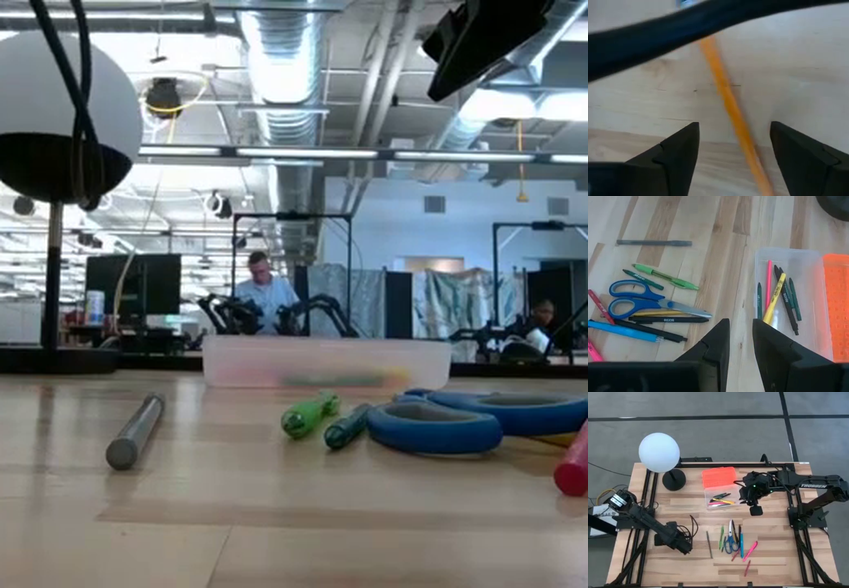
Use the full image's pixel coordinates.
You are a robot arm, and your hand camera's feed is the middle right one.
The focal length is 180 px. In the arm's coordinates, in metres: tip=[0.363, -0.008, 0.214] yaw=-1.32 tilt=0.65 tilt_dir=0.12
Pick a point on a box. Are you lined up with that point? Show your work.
Box: pixel (789, 299)
Going straight down, the gripper lands at: (718, 339)
Offset right in the image ~ 0.136 m
Offset up in the image ~ 0.077 m
Image right, in the arm's axes = (cos(yaw), sin(yaw)) = (cos(-1.32), sin(-1.32)) = (0.248, -0.969)
Image up, in the arm's axes = (-sin(yaw), cos(yaw)) = (0.969, 0.248)
Move = offset right * image right + offset up * image up = 0.136 * (0.248, -0.969) + 0.077 * (0.969, 0.248) = (0.108, -0.113) m
Target = tip + move = (0.363, -0.008) + (0.108, -0.113) = (0.471, -0.121) m
Distance to move = sqrt(0.108**2 + (-0.113)**2) = 0.156 m
Lined up (within 0.02 m)? 0.156 >= 0.02, so no
